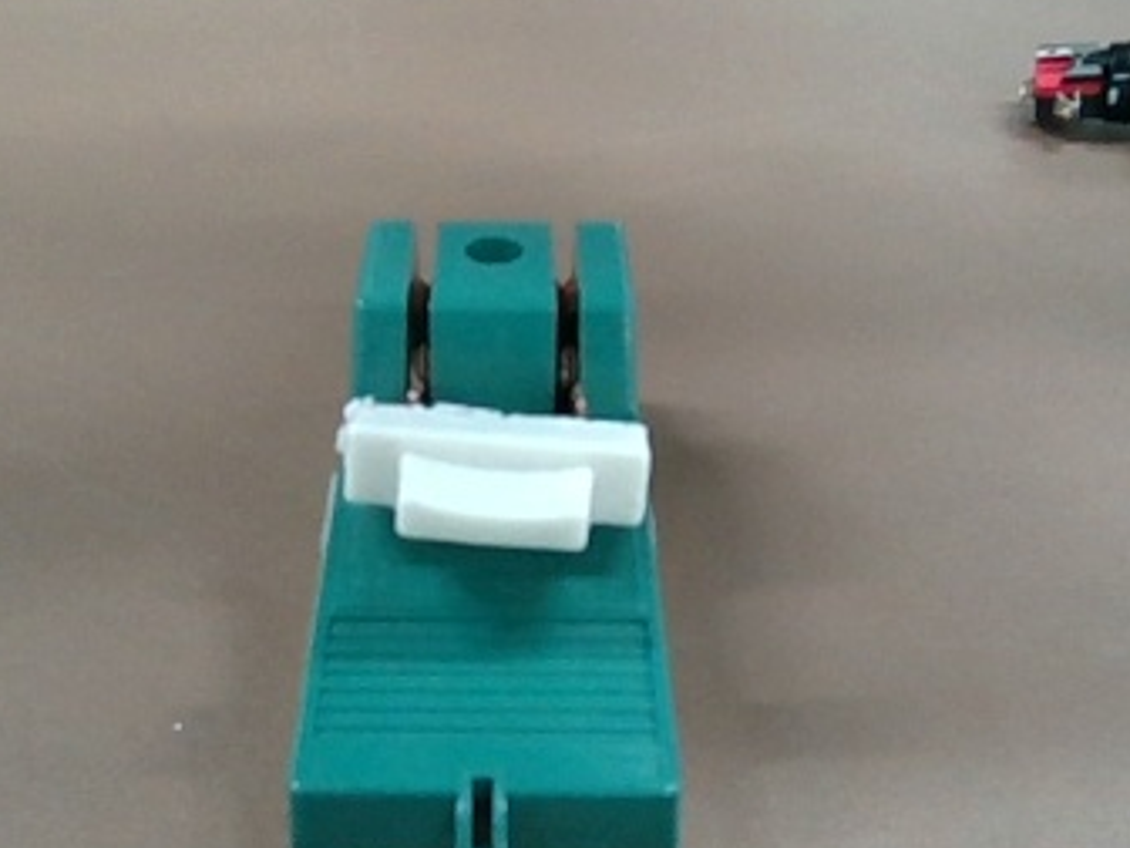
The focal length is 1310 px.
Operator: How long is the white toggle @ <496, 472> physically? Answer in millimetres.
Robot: around 40 mm
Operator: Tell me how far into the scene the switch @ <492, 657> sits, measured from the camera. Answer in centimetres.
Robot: around 15.7 cm
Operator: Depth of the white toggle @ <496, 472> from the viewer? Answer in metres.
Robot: around 0.169 m
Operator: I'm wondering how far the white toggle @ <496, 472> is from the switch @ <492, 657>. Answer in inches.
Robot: around 1.0 in
